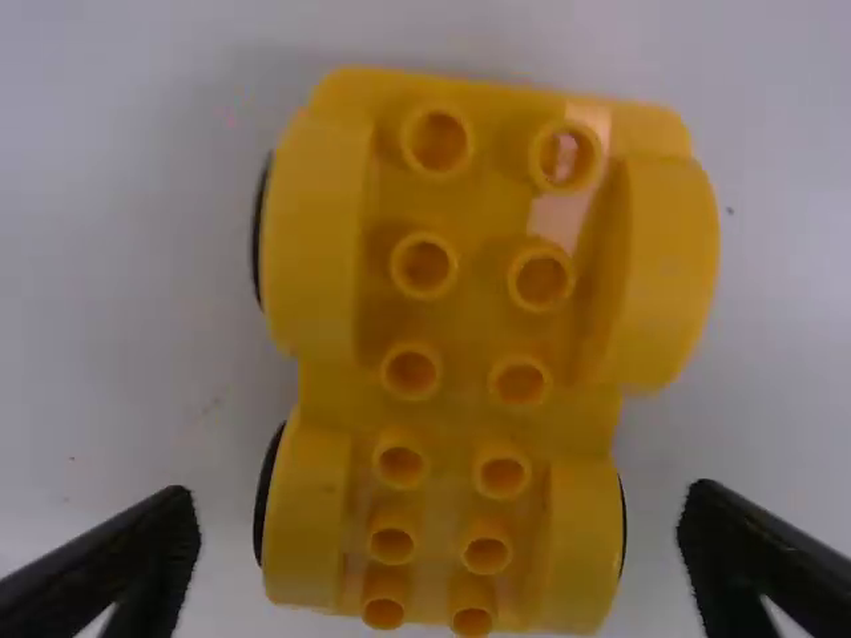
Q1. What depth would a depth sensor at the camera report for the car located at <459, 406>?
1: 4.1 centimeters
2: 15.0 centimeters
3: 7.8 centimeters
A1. 3

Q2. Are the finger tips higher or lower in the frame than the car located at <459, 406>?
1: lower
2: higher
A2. 1

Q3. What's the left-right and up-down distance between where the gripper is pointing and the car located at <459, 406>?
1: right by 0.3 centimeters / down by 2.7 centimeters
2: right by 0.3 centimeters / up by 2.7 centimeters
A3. 2

